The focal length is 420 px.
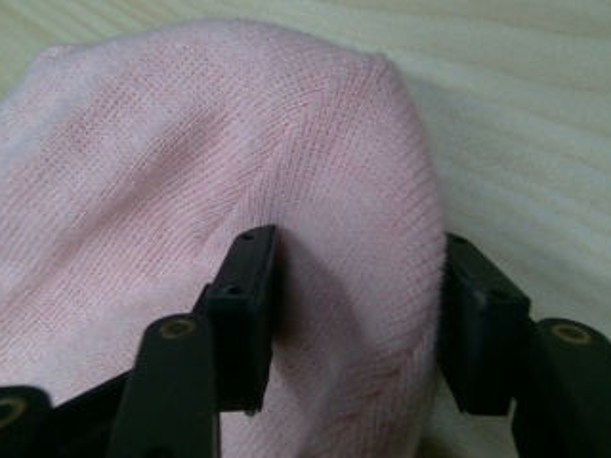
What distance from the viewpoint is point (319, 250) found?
3.19 inches

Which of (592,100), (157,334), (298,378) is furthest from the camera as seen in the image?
(592,100)

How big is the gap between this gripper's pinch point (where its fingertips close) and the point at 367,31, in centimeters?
6.9

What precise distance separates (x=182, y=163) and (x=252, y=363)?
0.181 ft

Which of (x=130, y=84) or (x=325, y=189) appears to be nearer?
(x=325, y=189)

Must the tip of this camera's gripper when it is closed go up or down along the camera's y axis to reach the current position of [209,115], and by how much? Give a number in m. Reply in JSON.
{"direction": "up", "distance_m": 0.033}

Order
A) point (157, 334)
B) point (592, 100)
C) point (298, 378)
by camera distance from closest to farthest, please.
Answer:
point (157, 334)
point (298, 378)
point (592, 100)

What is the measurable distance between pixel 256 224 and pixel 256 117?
2.6 cm

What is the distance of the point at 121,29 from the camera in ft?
0.509

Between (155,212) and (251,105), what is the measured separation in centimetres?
3.2

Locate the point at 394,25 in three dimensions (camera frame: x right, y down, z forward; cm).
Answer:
(2.7, -6.1, 12.4)

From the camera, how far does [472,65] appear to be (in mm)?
115

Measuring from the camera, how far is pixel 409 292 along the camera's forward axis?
0.234 feet

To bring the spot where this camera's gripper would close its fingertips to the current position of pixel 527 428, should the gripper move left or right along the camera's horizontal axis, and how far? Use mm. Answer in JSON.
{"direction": "right", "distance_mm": 26}

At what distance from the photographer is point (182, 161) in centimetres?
10.3

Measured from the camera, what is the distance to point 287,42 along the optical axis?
9.4 centimetres

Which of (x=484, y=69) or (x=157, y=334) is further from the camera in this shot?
(x=484, y=69)

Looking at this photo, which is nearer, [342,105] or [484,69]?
[342,105]

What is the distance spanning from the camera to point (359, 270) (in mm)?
75

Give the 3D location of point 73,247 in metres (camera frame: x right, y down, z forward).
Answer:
(-0.054, 0.004, 0.097)

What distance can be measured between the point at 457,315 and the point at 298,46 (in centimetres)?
6.6

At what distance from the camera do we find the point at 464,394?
7.2 centimetres

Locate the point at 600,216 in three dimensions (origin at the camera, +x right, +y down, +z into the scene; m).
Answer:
(0.073, -0.003, 0.102)

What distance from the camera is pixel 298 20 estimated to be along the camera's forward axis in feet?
0.438

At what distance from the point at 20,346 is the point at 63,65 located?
0.237 ft

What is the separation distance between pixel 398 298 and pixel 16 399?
0.189ft

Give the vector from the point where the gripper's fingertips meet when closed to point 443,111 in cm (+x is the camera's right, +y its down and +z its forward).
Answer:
(3.0, -3.9, 0.4)
